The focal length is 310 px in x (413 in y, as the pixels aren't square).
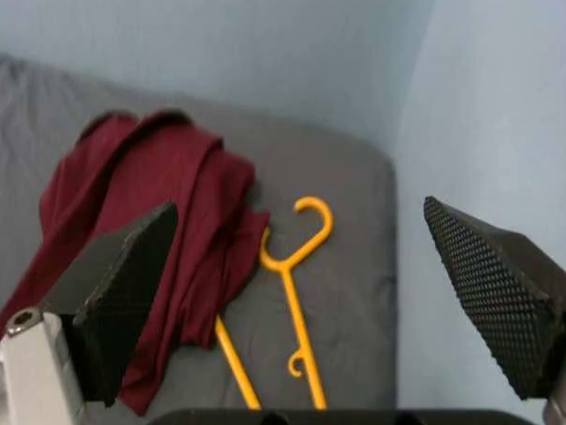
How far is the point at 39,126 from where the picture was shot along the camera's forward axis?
52.7 centimetres

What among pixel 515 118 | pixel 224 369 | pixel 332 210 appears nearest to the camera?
pixel 515 118

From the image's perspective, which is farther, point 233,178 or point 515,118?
point 233,178

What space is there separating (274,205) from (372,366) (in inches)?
8.53

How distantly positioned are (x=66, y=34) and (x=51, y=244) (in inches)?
18.00

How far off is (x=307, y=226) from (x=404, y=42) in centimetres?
27.3

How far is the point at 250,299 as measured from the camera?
379mm

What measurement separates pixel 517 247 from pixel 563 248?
17.8 cm

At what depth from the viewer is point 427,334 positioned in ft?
0.98

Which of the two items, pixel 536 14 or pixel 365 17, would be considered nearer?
pixel 536 14

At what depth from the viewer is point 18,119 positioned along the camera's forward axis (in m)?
0.53

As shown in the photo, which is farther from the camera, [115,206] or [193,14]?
[193,14]

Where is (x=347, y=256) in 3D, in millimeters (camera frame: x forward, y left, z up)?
(431, -89, -45)

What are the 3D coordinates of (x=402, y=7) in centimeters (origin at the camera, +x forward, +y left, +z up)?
(47.1, -18.3, 23.6)

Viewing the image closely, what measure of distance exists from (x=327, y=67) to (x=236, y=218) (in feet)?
0.93

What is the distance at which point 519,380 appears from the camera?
0.262 ft

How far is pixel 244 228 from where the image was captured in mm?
407

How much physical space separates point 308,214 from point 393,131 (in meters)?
0.22

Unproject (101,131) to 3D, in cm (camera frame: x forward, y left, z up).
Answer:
(46.7, 28.5, 9.5)

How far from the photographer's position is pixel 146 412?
313 mm

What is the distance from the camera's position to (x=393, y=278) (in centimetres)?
42.3

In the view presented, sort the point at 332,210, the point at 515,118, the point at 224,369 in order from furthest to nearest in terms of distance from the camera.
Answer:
1. the point at 332,210
2. the point at 224,369
3. the point at 515,118

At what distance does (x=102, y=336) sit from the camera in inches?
2.88
